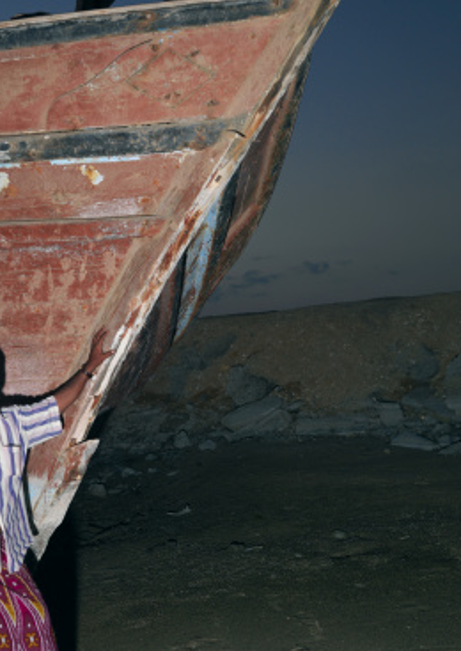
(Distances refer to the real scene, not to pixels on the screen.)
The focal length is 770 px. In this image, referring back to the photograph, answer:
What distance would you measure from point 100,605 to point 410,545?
1.68m

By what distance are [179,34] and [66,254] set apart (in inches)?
39.5

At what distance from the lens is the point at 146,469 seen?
23.1 feet

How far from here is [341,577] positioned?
3906 mm

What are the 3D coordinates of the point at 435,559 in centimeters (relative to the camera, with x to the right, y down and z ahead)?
(101, 116, 405)

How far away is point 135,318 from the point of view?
3160 millimetres

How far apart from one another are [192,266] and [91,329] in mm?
962

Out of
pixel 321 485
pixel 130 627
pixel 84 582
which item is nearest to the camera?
pixel 130 627

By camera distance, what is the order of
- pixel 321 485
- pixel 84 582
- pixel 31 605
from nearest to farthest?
pixel 31 605 < pixel 84 582 < pixel 321 485

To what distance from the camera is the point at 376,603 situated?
138 inches

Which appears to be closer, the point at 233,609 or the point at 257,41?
the point at 257,41

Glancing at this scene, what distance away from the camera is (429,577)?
149 inches

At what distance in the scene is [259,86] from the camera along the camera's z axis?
10.0ft

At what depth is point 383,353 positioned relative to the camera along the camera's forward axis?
8543 mm

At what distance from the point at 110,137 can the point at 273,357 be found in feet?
19.6

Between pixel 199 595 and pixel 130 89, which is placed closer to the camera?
pixel 130 89

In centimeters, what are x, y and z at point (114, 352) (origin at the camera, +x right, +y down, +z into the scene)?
(-48, 11, 316)

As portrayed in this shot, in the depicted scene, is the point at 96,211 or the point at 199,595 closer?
the point at 96,211

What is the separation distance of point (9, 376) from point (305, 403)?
5435 mm

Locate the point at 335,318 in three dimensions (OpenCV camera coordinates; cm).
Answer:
(119, -10, 902)

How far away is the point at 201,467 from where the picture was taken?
22.5ft

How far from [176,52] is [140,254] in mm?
831

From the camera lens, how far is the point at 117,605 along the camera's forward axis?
3879 millimetres
